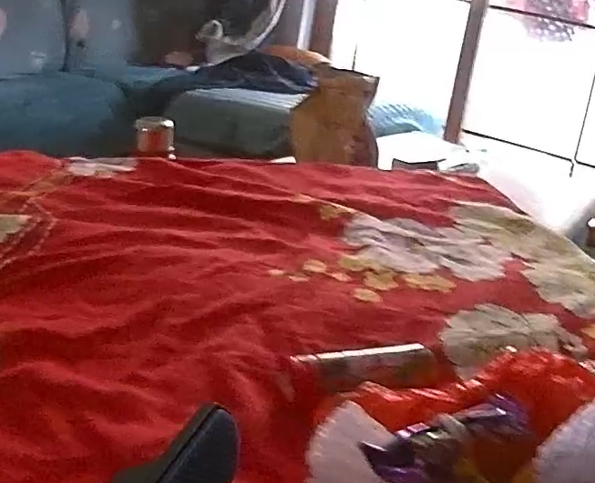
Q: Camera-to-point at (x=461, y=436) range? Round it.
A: 21 cm
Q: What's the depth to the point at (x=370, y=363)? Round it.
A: 32 cm
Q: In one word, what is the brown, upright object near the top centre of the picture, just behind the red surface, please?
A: Bag
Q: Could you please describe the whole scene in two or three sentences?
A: A red cloth with pale flowers and small yellowish shapes covers a broad surface, with a slim cylindrical item, a crinkly red plastic bag and a shiny purple packet lying towards the lower right. Behind it are a brown paper-like bag, a small can-like container and blue-green seating. Bright light comes in through large glass panes at the upper right.
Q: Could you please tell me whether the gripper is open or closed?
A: Only one dark finger is clearly visible, so I can't tell for sure.
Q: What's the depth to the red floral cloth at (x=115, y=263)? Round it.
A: 45 cm
